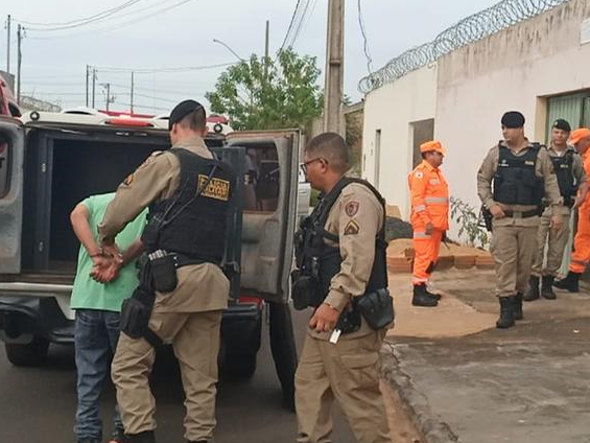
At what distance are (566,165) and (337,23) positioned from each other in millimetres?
6751

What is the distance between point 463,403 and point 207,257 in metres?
2.25

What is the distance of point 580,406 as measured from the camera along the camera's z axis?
6.09 meters

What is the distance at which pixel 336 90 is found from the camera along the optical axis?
16.1 meters

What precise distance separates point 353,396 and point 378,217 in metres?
0.81

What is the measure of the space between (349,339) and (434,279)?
7.57 metres

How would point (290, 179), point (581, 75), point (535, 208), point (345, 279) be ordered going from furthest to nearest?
point (581, 75), point (535, 208), point (290, 179), point (345, 279)

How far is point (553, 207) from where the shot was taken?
29.6 ft

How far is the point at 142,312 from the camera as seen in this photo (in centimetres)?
465

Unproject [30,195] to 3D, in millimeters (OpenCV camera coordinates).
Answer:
(-1675, -162, 6461)

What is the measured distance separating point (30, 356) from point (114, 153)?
1599 mm

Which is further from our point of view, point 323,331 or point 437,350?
point 437,350

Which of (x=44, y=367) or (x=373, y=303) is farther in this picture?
(x=44, y=367)

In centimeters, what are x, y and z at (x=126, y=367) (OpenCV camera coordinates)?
(-78, 68, 476)

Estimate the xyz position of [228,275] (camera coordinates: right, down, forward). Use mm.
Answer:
(-335, 269, 5131)

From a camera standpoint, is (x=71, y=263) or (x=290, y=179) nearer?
(x=290, y=179)

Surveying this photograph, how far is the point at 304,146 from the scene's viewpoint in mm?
5623

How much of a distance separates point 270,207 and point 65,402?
70.9 inches

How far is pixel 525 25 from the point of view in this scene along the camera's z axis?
12.3 metres

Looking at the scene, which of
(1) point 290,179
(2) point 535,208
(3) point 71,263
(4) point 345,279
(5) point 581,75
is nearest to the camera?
(4) point 345,279

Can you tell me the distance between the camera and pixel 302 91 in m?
38.8

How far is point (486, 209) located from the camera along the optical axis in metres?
8.83

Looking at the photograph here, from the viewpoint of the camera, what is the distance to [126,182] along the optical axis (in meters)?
4.81
